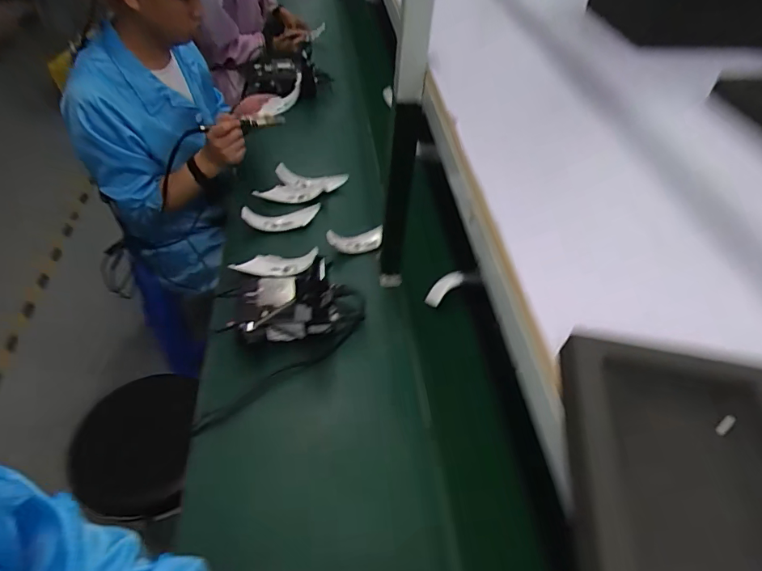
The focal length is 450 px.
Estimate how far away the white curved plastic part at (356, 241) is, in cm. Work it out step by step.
Endpoints: (327, 242), (382, 236)
Actual size: about 12.7 cm
Apparent size = sqrt((382 - 327)^2 + (242 - 236)^2) = 55 px
Distance = focal length * actual size / apparent size = 450 * 12.7 / 55 = 103.9 cm
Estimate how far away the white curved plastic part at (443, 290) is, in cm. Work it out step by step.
Endpoints: (426, 304), (460, 271)
Actual size: about 10.2 cm
Apparent size = sqrt((460 - 426)^2 + (304 - 271)^2) = 47 px
Distance = focal length * actual size / apparent size = 450 * 10.2 / 47 = 97.7 cm
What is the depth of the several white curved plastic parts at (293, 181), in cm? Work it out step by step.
Endpoints: (252, 193), (348, 175)
Actual size: about 25.2 cm
Apparent size = sqrt((348 - 252)^2 + (193 - 175)^2) = 98 px
Distance = focal length * actual size / apparent size = 450 * 25.2 / 98 = 115.7 cm
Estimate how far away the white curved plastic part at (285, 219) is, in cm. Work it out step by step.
Endpoints: (240, 213), (319, 210)
Actual size: about 18.8 cm
Apparent size = sqrt((319 - 240)^2 + (213 - 210)^2) = 79 px
Distance = focal length * actual size / apparent size = 450 * 18.8 / 79 = 107.1 cm
